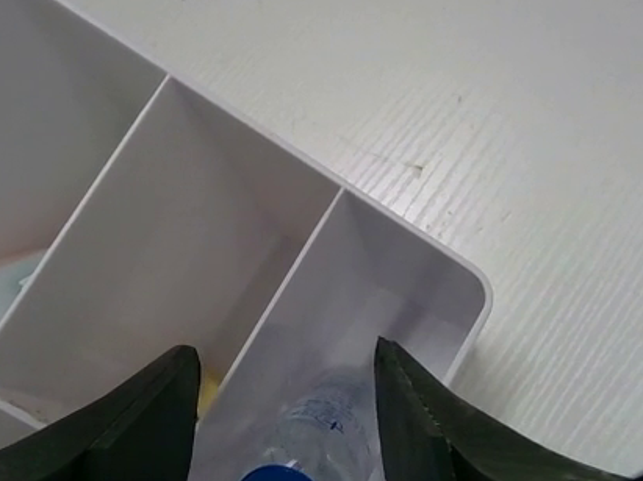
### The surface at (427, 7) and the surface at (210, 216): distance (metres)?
0.162 metres

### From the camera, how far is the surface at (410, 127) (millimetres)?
273 millimetres

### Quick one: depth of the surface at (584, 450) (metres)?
0.217 metres

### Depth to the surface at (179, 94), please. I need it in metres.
0.166 metres

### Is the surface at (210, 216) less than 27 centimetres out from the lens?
yes

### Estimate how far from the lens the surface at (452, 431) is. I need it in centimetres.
8.9 centimetres

